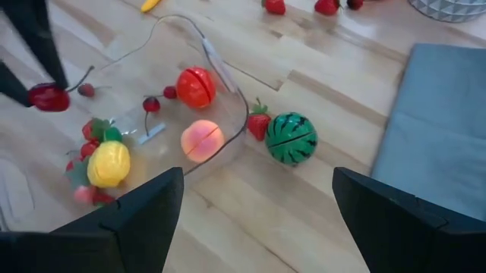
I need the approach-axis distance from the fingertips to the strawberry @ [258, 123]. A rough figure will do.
20 centimetres
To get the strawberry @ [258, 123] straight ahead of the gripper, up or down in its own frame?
down
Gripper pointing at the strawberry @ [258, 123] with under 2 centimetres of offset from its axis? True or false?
false
